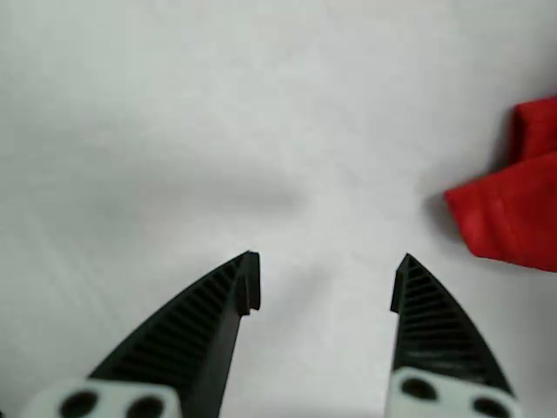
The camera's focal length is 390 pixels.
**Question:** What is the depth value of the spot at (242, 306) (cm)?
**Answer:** 12.0 centimetres

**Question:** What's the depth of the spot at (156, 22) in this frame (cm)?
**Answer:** 12.3 centimetres

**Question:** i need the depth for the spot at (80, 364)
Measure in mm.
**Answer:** 195 millimetres

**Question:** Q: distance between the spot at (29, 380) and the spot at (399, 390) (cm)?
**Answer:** 20.2 centimetres

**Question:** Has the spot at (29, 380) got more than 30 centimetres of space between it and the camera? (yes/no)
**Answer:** no

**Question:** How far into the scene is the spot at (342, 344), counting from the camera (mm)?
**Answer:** 191 millimetres

